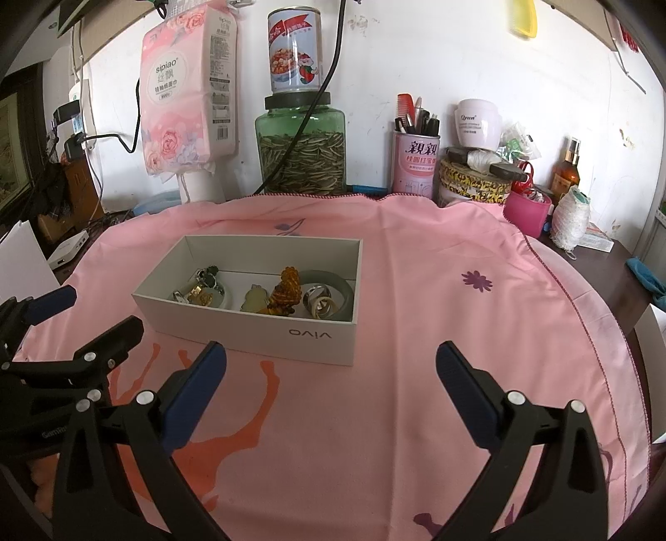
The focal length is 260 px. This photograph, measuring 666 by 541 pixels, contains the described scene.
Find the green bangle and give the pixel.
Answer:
(333, 281)

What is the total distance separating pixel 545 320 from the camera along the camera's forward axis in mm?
184

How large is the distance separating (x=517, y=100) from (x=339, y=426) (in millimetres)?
474

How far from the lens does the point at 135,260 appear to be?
0.287 meters

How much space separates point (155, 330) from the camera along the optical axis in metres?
0.197

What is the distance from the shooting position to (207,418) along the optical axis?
13.9 cm

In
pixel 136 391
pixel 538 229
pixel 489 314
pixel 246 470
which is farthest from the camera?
pixel 538 229

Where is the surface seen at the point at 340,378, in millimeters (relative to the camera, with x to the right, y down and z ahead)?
(7, 72, 166)

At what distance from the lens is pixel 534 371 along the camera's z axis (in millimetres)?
147

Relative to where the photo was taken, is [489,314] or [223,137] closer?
[489,314]

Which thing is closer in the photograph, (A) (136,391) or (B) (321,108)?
(A) (136,391)

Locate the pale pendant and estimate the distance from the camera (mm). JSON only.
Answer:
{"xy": [254, 297], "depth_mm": 226}

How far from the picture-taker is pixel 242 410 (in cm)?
14.6

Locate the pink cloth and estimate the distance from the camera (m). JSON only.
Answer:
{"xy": [437, 333], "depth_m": 0.190}

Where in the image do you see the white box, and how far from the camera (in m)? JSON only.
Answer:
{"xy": [257, 331], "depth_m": 0.162}

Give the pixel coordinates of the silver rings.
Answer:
(319, 305)

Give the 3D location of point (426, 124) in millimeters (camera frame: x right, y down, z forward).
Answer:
(125, -194, 277)

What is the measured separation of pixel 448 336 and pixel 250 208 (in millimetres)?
256

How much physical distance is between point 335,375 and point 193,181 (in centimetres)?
33.0

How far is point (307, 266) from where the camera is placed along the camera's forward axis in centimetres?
24.0

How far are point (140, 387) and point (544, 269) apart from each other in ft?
1.428

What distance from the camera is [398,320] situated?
20.3 centimetres

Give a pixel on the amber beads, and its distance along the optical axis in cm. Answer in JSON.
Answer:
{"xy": [284, 288], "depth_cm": 20.2}
